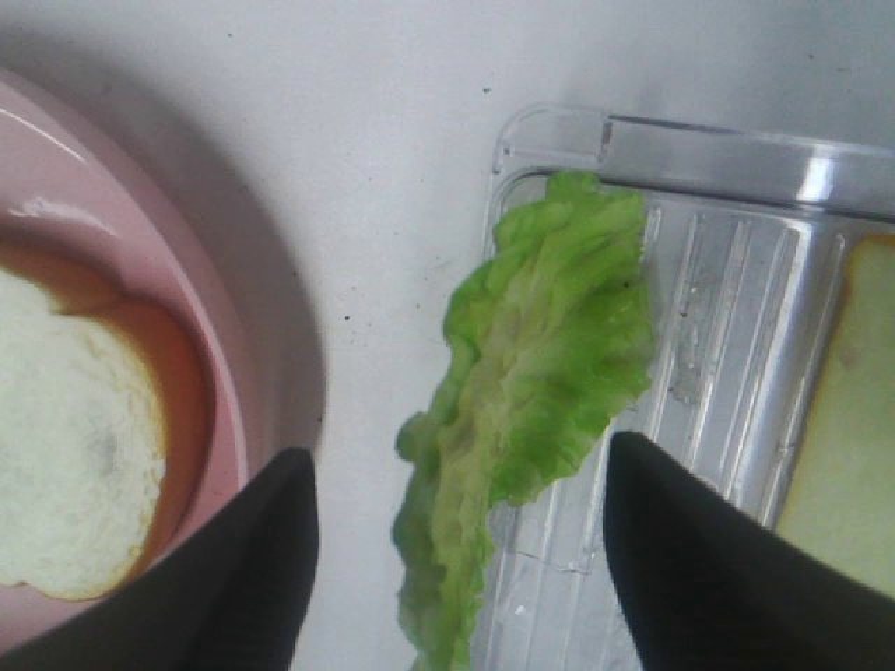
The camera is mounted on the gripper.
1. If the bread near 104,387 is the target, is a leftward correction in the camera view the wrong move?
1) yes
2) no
2
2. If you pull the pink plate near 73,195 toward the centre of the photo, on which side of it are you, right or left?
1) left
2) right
2
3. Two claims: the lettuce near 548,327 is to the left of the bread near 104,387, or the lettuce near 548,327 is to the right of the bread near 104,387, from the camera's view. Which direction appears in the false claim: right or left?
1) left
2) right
1
